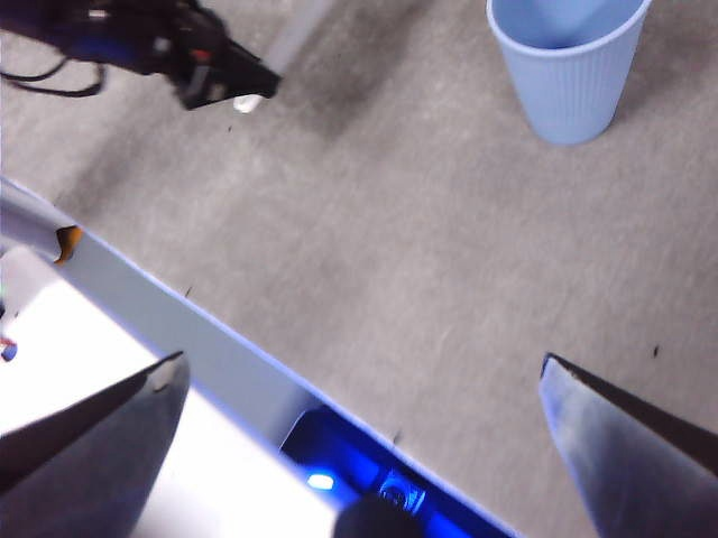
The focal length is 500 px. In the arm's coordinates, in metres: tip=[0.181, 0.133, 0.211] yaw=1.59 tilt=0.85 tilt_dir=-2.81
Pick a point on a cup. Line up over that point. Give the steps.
Cup: pixel (559, 86)
Where the gripper would land: (472, 440)
Gap right in the image ~ 0.072 m
Gap up in the image ~ 0.175 m
Image right, in the arm's axes = (cos(yaw), sin(yaw)) = (cos(1.59), sin(1.59)) = (-0.019, 1.000)
Image up, in the arm's axes = (-sin(yaw), cos(yaw)) = (-1.000, -0.019)
Move = gap right * image right + gap up * image up = 0.072 * (-0.019, 1.000) + 0.175 * (-1.000, -0.019) = (-0.176, 0.069) m
Goal = tip + move = (0.181, 0.133) + (-0.176, 0.069) = (0.005, 0.202) m
Distance to move = sqrt((-0.176)**2 + 0.069**2) = 0.189 m
Lined up before moving (within 0.02 m)? 0.189 >= 0.02, so no
